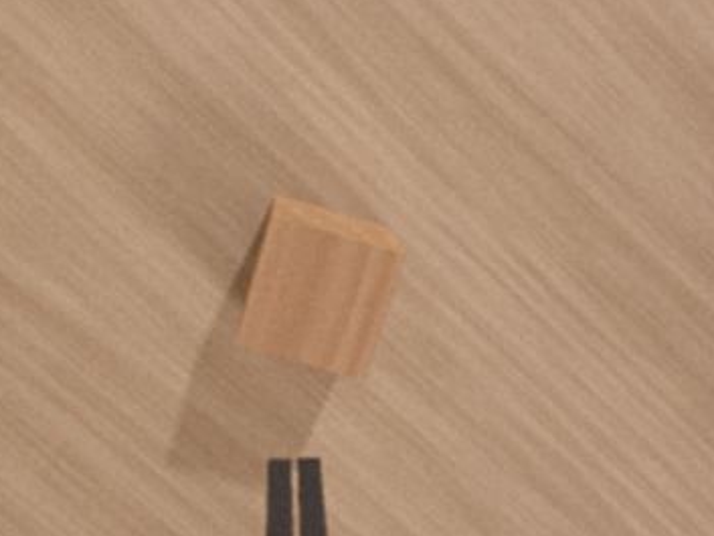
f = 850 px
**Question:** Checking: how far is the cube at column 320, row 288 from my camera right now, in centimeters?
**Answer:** 22.9 cm from the camera.

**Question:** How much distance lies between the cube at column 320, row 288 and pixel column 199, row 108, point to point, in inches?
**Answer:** Close to 2.7 in.

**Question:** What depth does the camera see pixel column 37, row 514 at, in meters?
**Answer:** Roughly 0.280 m from the viewpoint.

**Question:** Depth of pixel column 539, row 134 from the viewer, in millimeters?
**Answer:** It's about 261 mm away.

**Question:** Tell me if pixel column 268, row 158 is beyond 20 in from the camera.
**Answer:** no

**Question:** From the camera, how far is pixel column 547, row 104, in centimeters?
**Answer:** The camera is 25.9 cm from pixel column 547, row 104.

